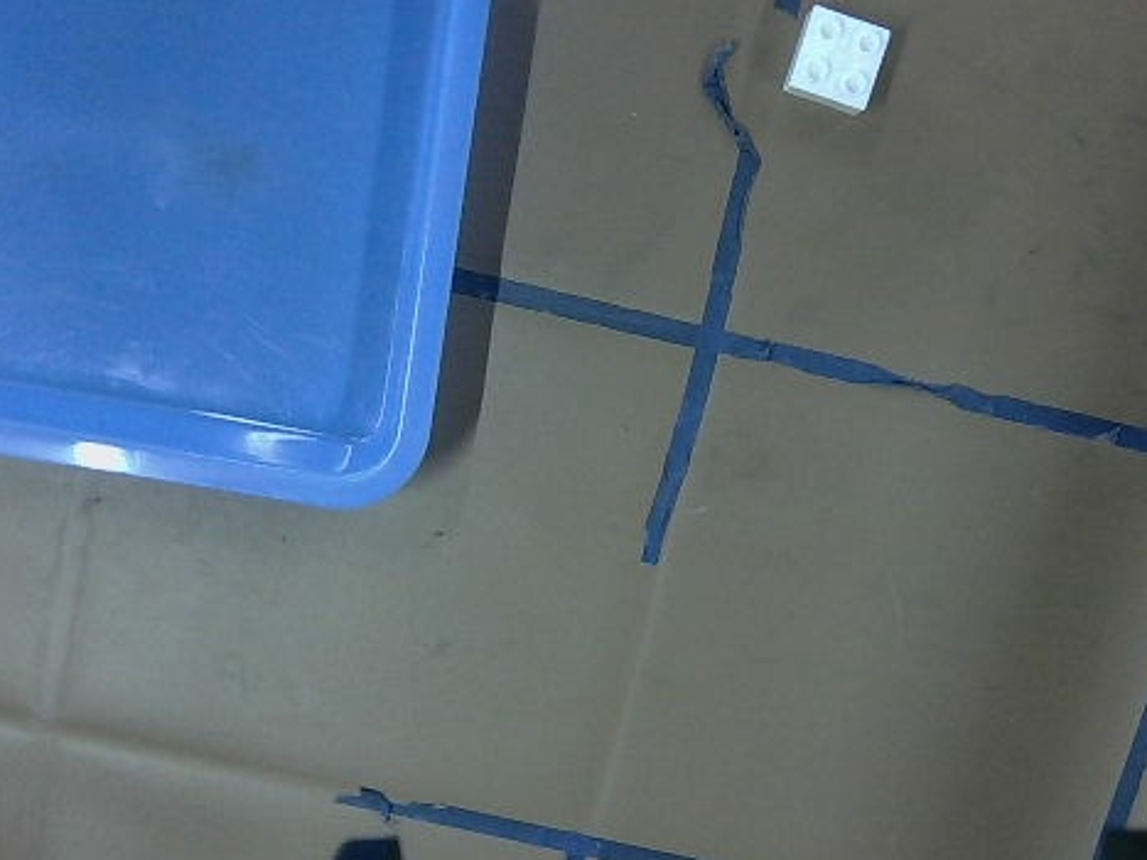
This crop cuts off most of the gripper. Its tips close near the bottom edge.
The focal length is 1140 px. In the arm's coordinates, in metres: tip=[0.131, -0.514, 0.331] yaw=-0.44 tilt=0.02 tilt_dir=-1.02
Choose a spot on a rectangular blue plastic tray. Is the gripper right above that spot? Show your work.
Rectangular blue plastic tray: at (173, 84)
Where the gripper would land: (676, 486)
Gap right in the image ≈ -0.199 m
Gap up in the image ≈ 0.172 m
Image right, in the arm's axes = (cos(yaw), sin(yaw)) = (cos(-0.44), sin(-0.44)) = (0.905, -0.426)
Image up, in the arm's axes = (-sin(yaw), cos(yaw)) = (0.426, 0.905)
Move = gap right × image right + gap up × image up = -0.199 × (0.905, -0.426) + 0.172 × (0.426, 0.905) = (-0.107, 0.240) m
Target = tip + move = (0.131, -0.514) + (-0.107, 0.240) = (0.024, -0.274) m
Length of the move = √((-0.107)² + 0.240²) = 0.263 m
Lined up (within 0.02 m)? 0.263 ≥ 0.02, so no
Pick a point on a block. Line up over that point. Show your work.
Block: at (838, 55)
Where the gripper would land: (676, 486)
Gap right in the image ≈ 0.066 m
Gap up in the image ≈ 0.172 m
Image right, in the arm's axes = (cos(yaw), sin(yaw)) = (cos(-0.44), sin(-0.44)) = (0.905, -0.426)
Image up, in the arm's axes = (-sin(yaw), cos(yaw)) = (0.426, 0.905)
Move = gap right × image right + gap up × image up = 0.066 × (0.905, -0.426) + 0.172 × (0.426, 0.905) = (0.133, 0.128) m
Target = tip + move = (0.131, -0.514) + (0.133, 0.128) = (0.264, -0.386) m
Length of the move = √(0.133² + 0.128²) = 0.185 m
Lined up before the move (within 0.02 m)? 0.185 ≥ 0.02, so no
